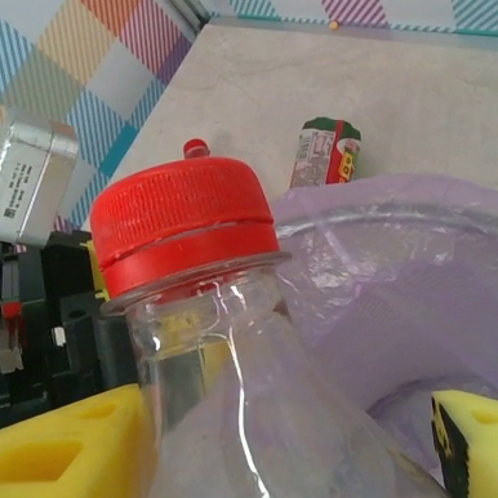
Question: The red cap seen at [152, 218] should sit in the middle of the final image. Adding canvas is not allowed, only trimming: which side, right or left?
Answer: Right.

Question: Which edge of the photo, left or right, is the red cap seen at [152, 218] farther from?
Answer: Right.

